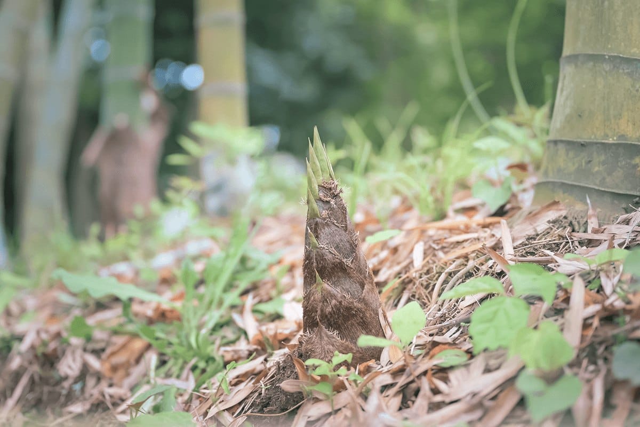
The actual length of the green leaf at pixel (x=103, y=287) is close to 13 cm.
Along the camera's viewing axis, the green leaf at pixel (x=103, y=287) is 72 cm out.
